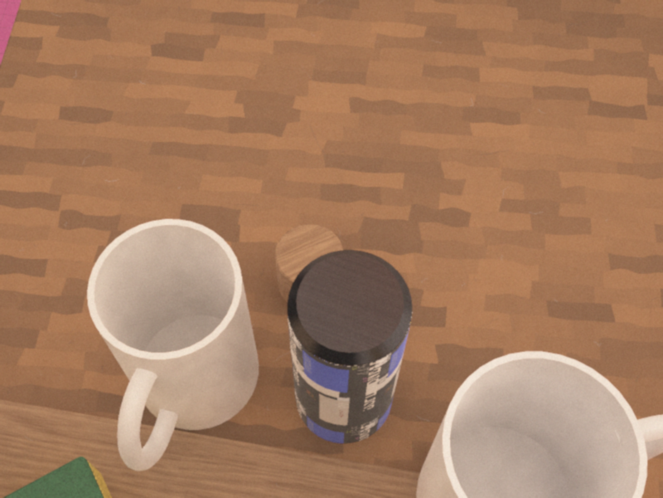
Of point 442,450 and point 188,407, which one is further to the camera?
point 188,407

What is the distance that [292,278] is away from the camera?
47.4 centimetres

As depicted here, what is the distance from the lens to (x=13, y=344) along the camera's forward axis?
495mm

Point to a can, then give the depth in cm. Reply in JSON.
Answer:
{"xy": [347, 342], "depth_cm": 35.4}

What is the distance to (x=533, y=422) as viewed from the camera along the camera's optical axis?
1.463 ft

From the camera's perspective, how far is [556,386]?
395mm

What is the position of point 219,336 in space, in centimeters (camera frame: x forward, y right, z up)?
(37.9, -4.9, -3.8)

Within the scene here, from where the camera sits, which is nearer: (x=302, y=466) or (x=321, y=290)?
(x=321, y=290)

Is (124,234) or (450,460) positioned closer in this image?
(450,460)

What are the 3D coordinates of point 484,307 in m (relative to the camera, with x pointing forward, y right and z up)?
(0.507, 0.090, -0.034)

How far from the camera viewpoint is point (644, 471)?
350 mm

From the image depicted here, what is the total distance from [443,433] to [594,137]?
283 millimetres

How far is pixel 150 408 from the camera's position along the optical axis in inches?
18.29

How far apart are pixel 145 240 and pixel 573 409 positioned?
21.6 cm

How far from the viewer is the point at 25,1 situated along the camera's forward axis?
24.06 inches

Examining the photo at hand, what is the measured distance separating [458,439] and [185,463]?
14.7 centimetres

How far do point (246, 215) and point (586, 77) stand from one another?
0.817 feet

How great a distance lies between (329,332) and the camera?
0.356 m
